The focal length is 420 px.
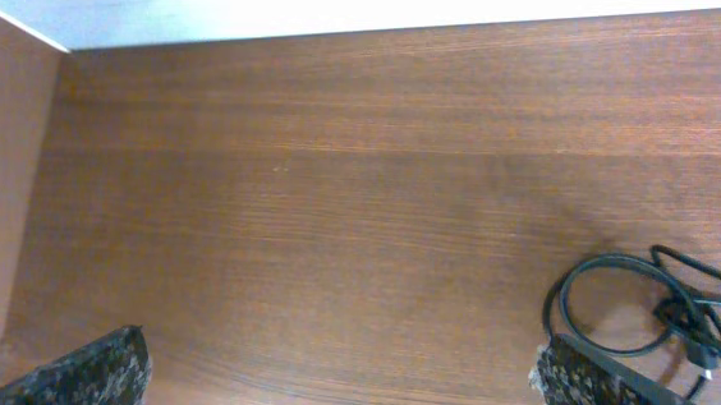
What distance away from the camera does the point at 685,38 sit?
412 millimetres

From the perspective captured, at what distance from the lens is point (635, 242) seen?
38.8cm

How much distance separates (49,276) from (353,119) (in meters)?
0.457

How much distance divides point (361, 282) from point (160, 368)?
0.262 metres

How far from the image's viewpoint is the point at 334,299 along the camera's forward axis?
1.460 ft

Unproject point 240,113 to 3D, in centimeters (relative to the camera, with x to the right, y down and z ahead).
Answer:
(-15.0, -11.2, 51.7)

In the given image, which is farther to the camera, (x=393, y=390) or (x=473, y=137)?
(x=473, y=137)

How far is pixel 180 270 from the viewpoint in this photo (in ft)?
1.627

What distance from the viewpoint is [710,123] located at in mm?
392

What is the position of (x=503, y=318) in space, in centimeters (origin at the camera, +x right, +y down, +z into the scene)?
(13.8, 11.3, 40.2)

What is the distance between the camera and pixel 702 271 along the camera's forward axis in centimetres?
37.1

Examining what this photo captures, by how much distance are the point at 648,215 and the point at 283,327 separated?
0.382 meters

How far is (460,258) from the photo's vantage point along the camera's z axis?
16.63 inches

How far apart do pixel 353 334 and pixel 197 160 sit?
0.289 metres

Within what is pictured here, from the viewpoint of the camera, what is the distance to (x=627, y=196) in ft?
1.303

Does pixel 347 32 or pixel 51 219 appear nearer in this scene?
pixel 347 32

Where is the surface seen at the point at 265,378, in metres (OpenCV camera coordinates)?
(-0.104, 0.192, 0.446)

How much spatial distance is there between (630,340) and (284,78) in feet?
1.504

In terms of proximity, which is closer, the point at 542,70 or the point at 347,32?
the point at 542,70

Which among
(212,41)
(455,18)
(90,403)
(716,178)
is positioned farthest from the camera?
(212,41)

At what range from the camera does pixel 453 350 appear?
0.407 metres

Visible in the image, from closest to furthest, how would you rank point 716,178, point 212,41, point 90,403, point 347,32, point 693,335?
point 90,403, point 693,335, point 716,178, point 347,32, point 212,41

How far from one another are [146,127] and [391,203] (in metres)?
0.350
